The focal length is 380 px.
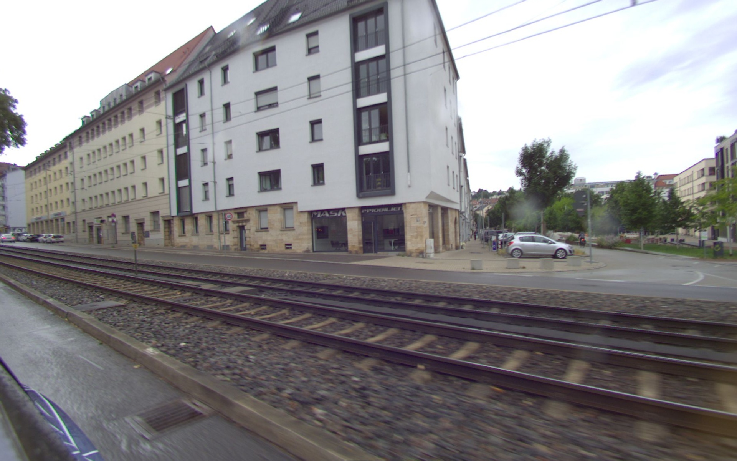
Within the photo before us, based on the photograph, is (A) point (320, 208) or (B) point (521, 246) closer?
(B) point (521, 246)

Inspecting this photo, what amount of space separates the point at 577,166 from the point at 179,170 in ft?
114

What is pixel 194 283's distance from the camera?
12.1 m

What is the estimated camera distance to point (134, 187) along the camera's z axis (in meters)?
45.2

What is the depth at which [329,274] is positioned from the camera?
14.5 metres

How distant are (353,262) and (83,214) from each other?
173 feet

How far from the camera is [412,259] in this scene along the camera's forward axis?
884 inches

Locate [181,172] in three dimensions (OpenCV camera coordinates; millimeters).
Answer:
(-17805, -5407, 37656)

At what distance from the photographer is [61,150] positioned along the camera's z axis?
7130 centimetres

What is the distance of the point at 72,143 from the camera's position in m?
58.2

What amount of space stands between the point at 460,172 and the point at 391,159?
55.0ft

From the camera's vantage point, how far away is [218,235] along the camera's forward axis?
33.5 metres

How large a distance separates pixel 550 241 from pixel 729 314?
17264mm

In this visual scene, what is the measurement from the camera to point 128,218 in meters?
46.3

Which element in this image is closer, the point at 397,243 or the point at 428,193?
the point at 428,193

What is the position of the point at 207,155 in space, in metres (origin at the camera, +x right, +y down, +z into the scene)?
(-13.81, -6.35, 34.10)

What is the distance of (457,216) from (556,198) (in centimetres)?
1155

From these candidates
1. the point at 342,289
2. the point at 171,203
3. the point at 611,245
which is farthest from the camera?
the point at 171,203

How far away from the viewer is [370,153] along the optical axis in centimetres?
2522

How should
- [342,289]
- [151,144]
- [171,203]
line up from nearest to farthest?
[342,289] < [171,203] < [151,144]

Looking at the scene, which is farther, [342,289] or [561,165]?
[561,165]

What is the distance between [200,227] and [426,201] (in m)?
22.3

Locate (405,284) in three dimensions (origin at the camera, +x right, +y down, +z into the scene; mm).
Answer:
(1290, 1631, 11556)
